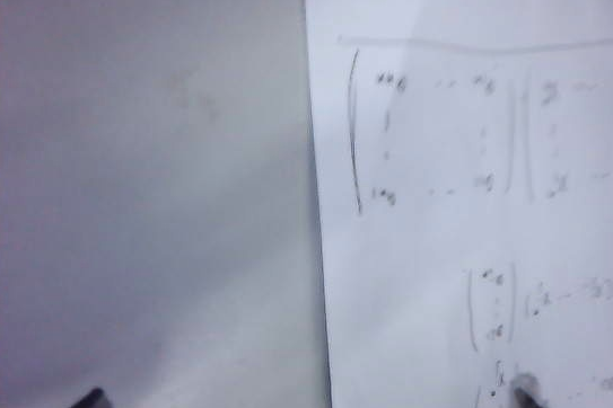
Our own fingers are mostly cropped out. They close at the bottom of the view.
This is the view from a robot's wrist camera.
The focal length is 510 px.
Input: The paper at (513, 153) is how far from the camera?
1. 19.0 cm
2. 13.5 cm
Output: 1.
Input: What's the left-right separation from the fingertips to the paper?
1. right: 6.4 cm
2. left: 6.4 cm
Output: 1.
